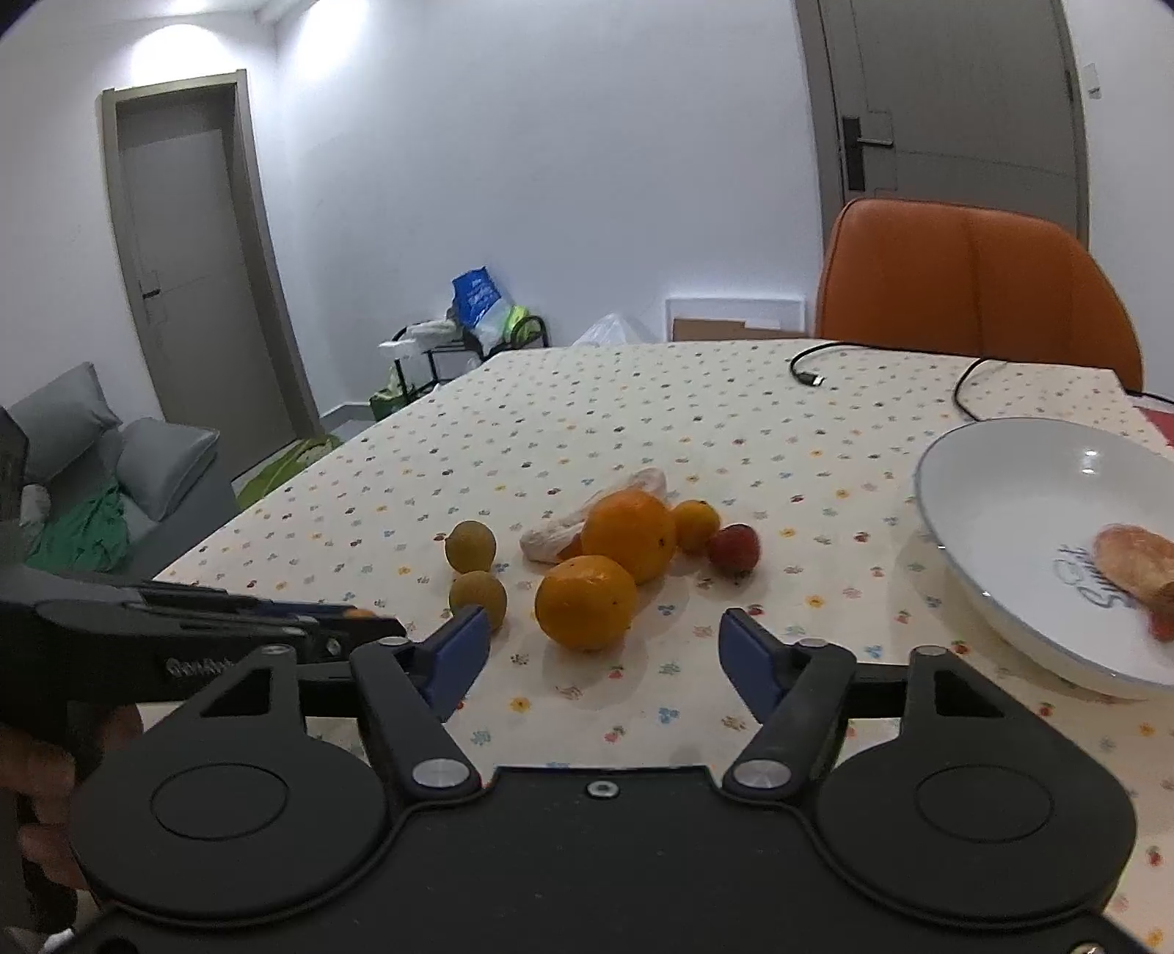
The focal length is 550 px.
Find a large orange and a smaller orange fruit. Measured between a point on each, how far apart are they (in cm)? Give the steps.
Large orange: at (629, 528), depth ~ 23.1 cm
Smaller orange fruit: at (695, 518), depth ~ 25.1 cm
Gap across the image ~ 3.1 cm
Depth gap = 25.1 - 23.1 = 2.0 cm
Distance = sqrt(gap across the image**2 + depth gap**2) = sqrt(3.1**2 + 2.0**2) = 3.7 cm
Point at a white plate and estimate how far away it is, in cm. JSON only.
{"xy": [1017, 498], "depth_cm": 23.5}
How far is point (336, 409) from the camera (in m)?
2.681
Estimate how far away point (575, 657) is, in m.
0.212
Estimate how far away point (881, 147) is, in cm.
121.6
